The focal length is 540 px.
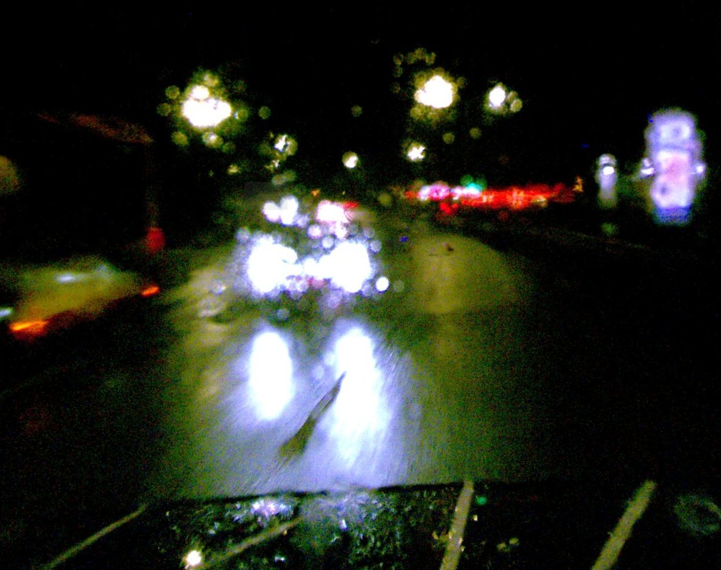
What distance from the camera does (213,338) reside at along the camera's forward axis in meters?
8.71

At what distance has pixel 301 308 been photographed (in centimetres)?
943

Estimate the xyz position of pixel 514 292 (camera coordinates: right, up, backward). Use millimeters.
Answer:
(3026, -158, -10195)

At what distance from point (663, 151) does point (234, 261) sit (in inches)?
605

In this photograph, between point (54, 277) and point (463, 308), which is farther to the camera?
point (463, 308)

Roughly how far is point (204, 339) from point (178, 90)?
44.6 meters

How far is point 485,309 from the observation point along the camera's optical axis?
884cm

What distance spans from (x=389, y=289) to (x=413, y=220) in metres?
38.5

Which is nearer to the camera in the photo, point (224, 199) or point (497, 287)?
point (497, 287)

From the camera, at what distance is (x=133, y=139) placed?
8715mm

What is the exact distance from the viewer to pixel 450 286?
11.8 metres

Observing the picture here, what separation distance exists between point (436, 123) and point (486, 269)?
35.7 m

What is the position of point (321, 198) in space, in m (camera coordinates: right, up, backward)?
(-0.58, 1.47, -9.37)

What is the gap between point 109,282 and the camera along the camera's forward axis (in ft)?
26.9

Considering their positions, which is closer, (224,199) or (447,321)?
(447,321)

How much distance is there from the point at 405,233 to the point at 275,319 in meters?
24.5

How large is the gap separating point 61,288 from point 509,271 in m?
9.21

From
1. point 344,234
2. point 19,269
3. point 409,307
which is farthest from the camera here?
point 344,234

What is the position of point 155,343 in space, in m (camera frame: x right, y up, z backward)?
(-2.77, -0.76, -8.61)

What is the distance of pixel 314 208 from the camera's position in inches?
370

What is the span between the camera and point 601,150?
125ft

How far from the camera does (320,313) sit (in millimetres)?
9485

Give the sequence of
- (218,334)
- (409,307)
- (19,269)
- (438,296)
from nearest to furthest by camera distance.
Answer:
(19,269), (218,334), (409,307), (438,296)
